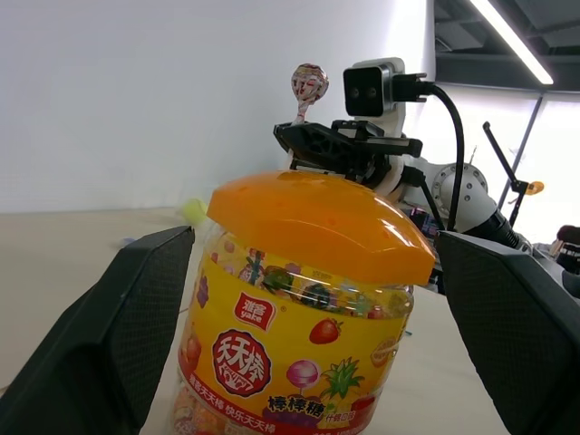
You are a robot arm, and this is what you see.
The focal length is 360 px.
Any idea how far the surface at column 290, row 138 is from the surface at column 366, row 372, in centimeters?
15.1

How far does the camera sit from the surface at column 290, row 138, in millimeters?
240

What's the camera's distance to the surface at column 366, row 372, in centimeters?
16.2

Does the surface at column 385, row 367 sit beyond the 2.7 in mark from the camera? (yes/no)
Yes

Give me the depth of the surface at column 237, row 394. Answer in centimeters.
16.3

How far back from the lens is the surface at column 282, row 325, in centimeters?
15.4

